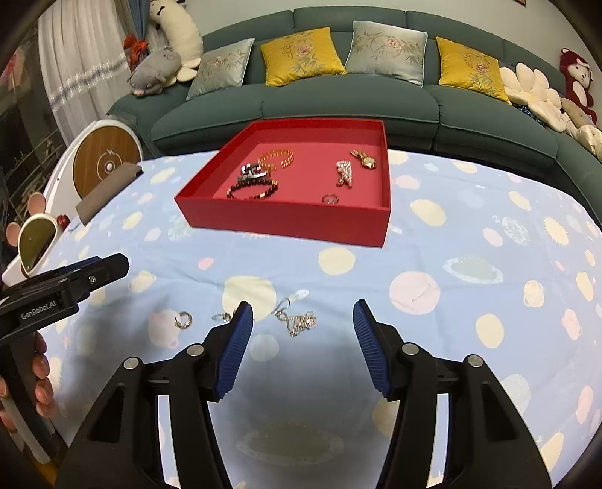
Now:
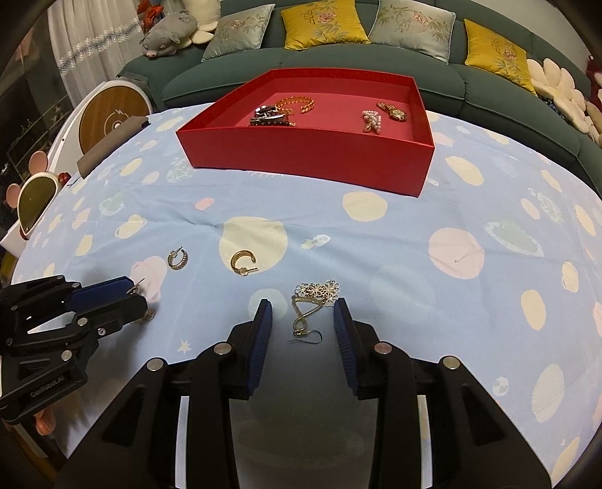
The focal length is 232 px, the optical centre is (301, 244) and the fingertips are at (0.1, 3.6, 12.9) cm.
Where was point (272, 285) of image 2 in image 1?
[265, 331]
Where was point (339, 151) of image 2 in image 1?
[312, 219]
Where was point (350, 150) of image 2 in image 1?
[321, 218]
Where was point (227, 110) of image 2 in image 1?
[215, 170]
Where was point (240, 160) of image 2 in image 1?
[231, 222]
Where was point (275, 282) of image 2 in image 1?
[267, 328]
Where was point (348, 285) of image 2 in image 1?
[322, 329]
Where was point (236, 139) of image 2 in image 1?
[226, 208]
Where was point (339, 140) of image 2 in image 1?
[310, 212]
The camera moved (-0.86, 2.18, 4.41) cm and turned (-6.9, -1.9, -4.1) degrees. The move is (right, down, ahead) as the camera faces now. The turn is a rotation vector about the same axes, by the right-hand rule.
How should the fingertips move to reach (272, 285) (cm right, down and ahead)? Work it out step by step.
In image 1: (265, 331)
Lens distortion: too large to triangulate
Depth by eye ≈ 14.1 cm
Right of the camera = (x − centre x) × depth ÷ focal length = (272 − 301) × 14.1 ÷ 232 = -1.8 cm
Down from the camera = (y − centre y) × depth ÷ focal length = (285 − 244) × 14.1 ÷ 232 = 2.5 cm
From the fingertips = (right, down, depth) − fingertips = (-1.8, 2.5, 14.1) − (0.1, 3.6, 12.9) = (-1.9, -1.1, 1.2) cm
If I closed now, would that point be between the fingertips? maybe
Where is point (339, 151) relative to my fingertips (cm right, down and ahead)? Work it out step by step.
In image 1: (312, 219)
Lens distortion: too large to triangulate
Depth by eye ≈ 16.3 cm
Right of the camera ≈ 2.9 cm
Down from the camera ≈ -7.0 cm
From the fingertips = (right, down, depth) − fingertips = (2.9, -7.0, 16.3) − (0.1, 3.6, 12.9) = (2.8, -10.6, 3.4) cm
If I closed now, would that point be between the fingertips? no
